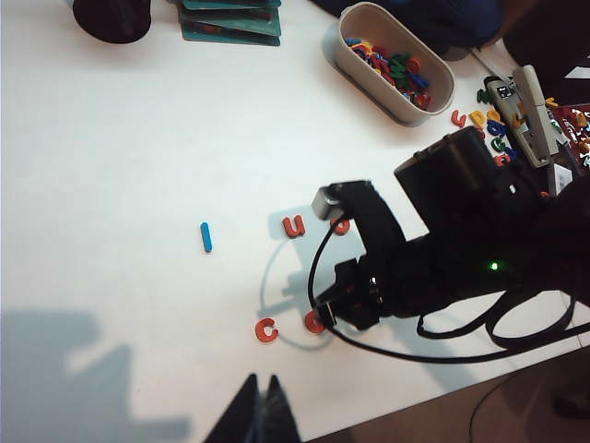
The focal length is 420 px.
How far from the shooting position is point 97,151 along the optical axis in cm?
43.6

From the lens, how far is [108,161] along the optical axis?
437 mm

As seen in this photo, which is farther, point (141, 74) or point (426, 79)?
point (426, 79)

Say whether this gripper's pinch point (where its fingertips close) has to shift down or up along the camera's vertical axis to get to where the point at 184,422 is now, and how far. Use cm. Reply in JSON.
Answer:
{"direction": "down", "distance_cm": 14.3}

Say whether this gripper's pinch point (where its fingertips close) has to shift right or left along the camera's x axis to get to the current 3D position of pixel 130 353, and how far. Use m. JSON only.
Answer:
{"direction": "left", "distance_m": 0.148}

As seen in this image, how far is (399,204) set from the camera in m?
0.556

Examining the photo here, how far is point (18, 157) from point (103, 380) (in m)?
0.229

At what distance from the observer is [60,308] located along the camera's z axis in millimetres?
377

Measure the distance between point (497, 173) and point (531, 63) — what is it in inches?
24.68

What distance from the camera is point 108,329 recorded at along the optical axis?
0.385m

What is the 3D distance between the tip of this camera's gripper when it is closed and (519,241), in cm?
21.4

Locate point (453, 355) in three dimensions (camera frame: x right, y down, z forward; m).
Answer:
(0.181, 0.160, 0.506)

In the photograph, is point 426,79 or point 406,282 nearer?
point 406,282

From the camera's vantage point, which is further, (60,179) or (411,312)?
(60,179)

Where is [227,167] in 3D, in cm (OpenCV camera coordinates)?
(-8.7, -6.4, 48.3)

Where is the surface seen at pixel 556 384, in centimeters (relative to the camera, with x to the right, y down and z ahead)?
(92.6, 59.0, 153.3)

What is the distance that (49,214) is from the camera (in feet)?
1.311

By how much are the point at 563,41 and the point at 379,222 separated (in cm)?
59.9

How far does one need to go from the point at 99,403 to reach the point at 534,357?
51.2cm

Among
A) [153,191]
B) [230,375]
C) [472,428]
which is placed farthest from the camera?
[472,428]

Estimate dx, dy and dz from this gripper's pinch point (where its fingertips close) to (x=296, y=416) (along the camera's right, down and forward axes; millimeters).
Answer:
(3, 155, 323)

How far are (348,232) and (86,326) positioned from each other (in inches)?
11.67

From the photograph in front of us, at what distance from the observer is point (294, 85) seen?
56.1cm

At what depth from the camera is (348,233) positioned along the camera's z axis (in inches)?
20.17

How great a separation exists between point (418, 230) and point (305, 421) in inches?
10.82

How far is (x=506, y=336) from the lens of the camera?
0.544m

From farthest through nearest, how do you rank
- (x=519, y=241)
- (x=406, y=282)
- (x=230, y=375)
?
(x=230, y=375) → (x=406, y=282) → (x=519, y=241)
